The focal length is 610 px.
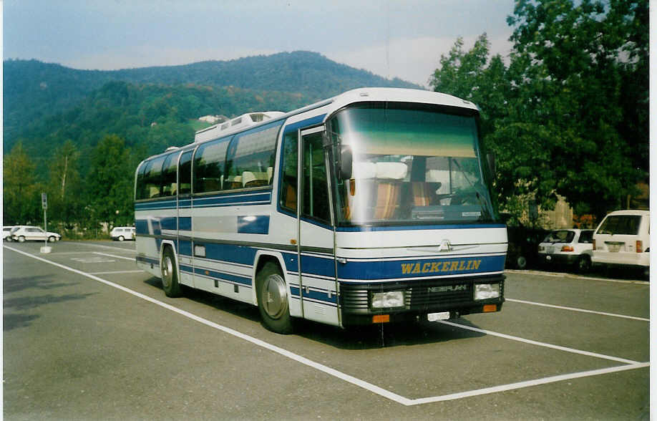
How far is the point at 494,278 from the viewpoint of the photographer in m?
7.78

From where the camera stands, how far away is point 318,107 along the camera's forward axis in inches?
312

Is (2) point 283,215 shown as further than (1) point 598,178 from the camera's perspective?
No

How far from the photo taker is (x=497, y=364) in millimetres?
6746

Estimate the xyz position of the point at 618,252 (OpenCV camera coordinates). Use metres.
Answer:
(7.69, 1.11, 16.28)

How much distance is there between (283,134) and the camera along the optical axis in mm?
8727

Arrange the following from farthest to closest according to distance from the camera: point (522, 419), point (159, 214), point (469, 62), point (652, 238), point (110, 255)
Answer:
point (110, 255), point (469, 62), point (159, 214), point (652, 238), point (522, 419)

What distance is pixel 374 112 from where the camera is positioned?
739cm

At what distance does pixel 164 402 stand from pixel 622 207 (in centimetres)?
1909

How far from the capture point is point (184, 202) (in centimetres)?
1220

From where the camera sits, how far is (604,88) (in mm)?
18734

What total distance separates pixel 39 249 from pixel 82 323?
30473 millimetres

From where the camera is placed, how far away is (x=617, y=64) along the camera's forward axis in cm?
1864

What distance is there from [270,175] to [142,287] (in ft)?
25.1

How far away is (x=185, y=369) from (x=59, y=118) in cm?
7855

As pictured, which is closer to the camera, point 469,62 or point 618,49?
point 618,49

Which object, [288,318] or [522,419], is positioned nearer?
[522,419]

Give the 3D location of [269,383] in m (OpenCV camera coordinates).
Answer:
(-0.58, 1.71, 6.09)

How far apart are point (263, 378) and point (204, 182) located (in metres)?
5.75

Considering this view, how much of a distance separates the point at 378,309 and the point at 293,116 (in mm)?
3124

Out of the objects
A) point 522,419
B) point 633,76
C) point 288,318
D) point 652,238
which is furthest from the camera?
point 633,76

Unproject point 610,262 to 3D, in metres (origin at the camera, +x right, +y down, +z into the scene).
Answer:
(7.54, 1.39, 16.41)

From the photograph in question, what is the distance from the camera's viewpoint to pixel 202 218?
11.3m
